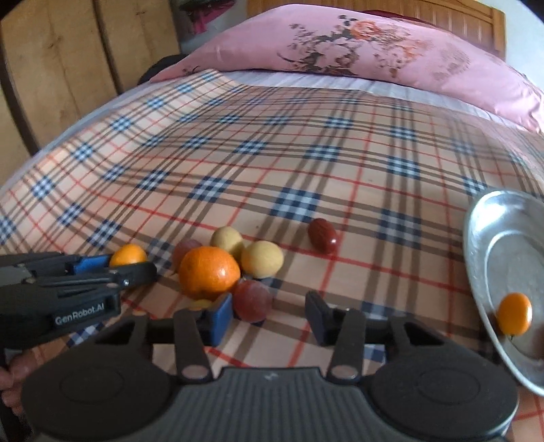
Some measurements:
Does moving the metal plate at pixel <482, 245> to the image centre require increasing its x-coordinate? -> no
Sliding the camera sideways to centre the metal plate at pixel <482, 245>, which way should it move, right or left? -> right
